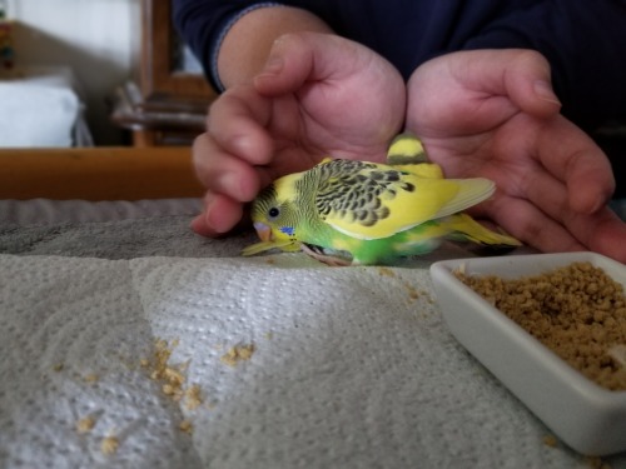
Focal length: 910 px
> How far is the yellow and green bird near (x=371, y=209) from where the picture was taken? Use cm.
41.9 centimeters
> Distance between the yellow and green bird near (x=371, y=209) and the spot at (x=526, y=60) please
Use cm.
14.3 centimeters
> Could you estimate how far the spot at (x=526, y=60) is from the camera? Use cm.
49.3 centimeters
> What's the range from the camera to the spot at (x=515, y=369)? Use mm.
353 millimeters
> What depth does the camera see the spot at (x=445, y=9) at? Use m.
0.618 meters
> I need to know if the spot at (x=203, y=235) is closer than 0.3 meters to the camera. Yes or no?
No
